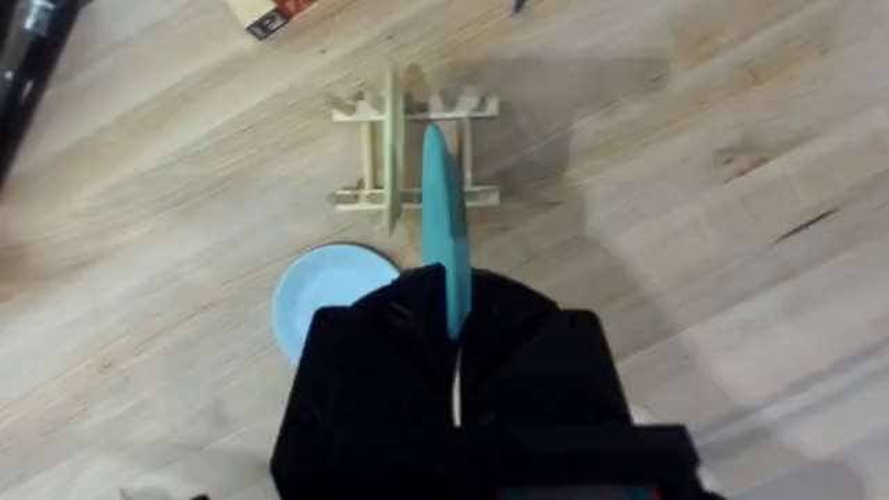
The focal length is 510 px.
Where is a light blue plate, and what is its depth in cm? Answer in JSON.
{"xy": [341, 271], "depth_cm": 40.9}
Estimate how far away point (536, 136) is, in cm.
39.7
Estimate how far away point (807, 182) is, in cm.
39.0
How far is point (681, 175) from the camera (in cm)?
39.4
